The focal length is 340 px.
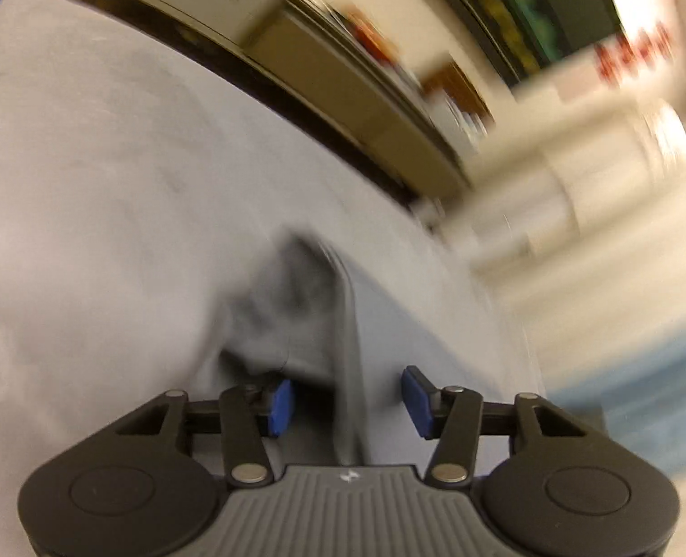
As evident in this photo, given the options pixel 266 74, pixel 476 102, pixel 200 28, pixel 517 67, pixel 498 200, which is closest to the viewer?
pixel 200 28

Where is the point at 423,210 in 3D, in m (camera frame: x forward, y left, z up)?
(1.779, -0.438, 0.376)

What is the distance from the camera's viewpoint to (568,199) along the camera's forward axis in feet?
4.93

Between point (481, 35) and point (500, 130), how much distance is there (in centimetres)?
64.2

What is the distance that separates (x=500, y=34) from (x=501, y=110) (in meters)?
0.50

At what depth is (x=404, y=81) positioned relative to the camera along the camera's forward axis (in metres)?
1.18

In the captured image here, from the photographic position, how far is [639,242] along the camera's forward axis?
4.606ft

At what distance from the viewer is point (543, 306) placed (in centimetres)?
177.3

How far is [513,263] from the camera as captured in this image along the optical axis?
1.96m

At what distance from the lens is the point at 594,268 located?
158.9 centimetres

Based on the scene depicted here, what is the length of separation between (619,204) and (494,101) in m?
0.97

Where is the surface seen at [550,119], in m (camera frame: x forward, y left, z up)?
(1.503, -1.179, 0.935)

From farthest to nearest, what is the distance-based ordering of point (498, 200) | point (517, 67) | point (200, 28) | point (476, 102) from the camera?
point (498, 200) → point (476, 102) → point (517, 67) → point (200, 28)

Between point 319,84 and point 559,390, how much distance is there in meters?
1.95

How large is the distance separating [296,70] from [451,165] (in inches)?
31.43

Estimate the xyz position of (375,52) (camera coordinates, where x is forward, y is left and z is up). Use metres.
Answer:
(1.027, -0.110, 0.834)

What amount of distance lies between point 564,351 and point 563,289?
0.37 meters

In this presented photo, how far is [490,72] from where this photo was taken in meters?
1.31

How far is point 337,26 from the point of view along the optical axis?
87.7 centimetres

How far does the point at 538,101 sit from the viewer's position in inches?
55.74

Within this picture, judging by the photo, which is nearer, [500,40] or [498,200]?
[500,40]

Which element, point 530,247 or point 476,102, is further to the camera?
point 530,247

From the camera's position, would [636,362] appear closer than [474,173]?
Yes
